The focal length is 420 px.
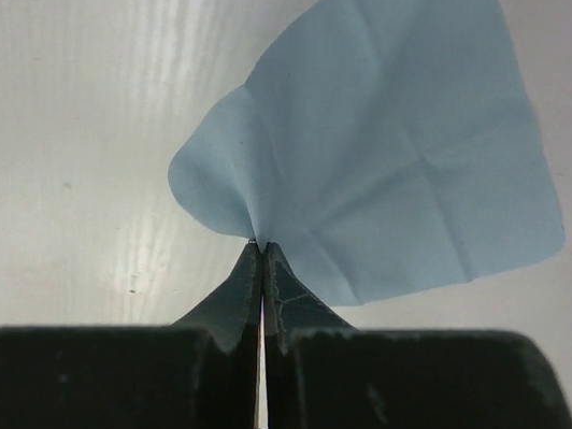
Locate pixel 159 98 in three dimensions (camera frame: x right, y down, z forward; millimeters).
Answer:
(-50, -46, 162)

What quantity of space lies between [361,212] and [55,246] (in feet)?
0.527

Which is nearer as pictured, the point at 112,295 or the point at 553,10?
the point at 553,10

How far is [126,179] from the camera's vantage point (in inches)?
7.33

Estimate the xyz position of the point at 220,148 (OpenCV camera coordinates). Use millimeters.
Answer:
(-26, -26, 165)

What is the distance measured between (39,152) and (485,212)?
194 mm

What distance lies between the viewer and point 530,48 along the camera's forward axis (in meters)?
0.135

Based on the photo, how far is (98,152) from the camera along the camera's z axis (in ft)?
0.591

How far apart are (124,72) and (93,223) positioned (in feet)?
0.270

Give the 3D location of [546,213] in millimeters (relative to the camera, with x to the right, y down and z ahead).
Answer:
(102, -1, 168)

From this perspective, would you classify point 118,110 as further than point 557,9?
Yes

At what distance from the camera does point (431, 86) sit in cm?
14.5

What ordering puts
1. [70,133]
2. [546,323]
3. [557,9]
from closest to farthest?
[557,9] < [70,133] < [546,323]

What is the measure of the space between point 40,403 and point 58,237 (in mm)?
209

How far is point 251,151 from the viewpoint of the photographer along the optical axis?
16.2 centimetres

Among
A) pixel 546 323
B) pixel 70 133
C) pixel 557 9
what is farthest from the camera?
pixel 546 323

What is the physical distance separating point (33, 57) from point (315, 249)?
14.1cm

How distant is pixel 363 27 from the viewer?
137 millimetres

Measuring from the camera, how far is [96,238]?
209mm

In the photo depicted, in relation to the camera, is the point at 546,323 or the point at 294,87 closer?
the point at 294,87

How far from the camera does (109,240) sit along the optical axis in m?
0.209

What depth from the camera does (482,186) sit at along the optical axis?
0.164m

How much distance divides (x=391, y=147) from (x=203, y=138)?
73 millimetres
